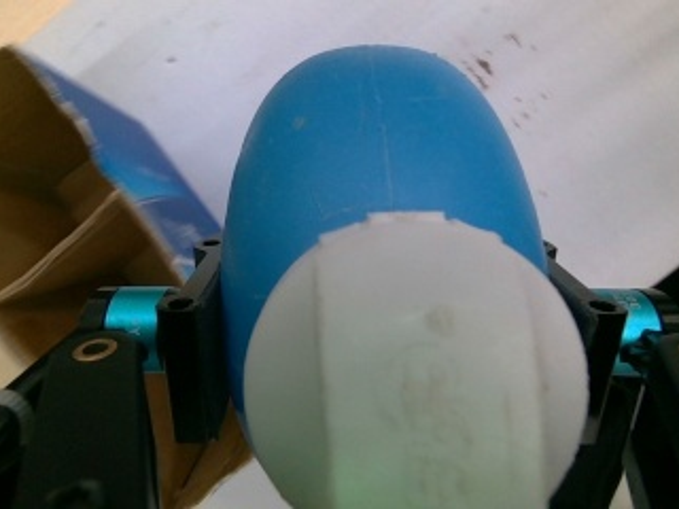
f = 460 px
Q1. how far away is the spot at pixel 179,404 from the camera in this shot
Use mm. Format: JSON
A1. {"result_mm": 83}

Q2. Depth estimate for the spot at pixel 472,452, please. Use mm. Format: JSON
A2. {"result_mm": 50}

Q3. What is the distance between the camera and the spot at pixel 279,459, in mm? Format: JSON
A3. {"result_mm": 58}

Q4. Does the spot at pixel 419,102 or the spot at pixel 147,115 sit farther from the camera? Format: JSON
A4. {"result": "spot at pixel 147,115"}

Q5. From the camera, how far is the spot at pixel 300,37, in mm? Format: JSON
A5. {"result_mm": 389}

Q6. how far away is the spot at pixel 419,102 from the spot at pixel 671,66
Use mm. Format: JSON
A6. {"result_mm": 429}

